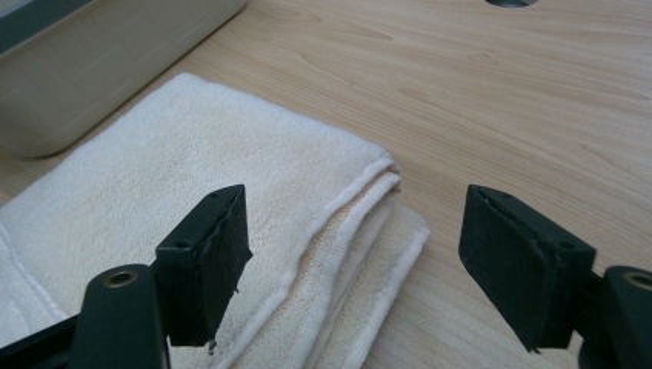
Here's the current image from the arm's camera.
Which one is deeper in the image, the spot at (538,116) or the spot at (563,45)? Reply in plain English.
Of the spot at (563,45) and the spot at (538,116), the more remote from the camera is the spot at (563,45).
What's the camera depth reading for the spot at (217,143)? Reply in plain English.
The scene depth at the spot at (217,143) is 0.160 m.
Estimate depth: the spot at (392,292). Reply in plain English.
Along the camera's viewing axis, the spot at (392,292) is 0.134 m out.
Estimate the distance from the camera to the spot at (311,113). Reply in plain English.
The spot at (311,113) has a depth from the camera of 0.235 m.
